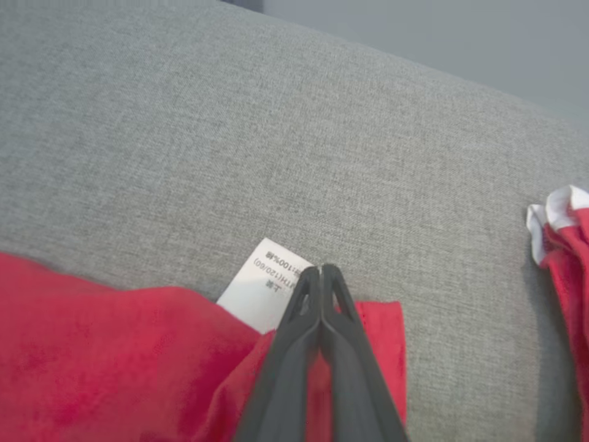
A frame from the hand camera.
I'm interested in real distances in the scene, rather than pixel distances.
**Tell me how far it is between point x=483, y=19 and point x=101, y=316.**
46.3 cm

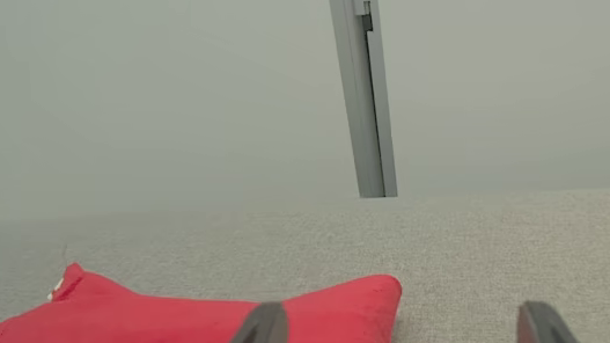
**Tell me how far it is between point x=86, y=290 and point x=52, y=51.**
66.9 cm

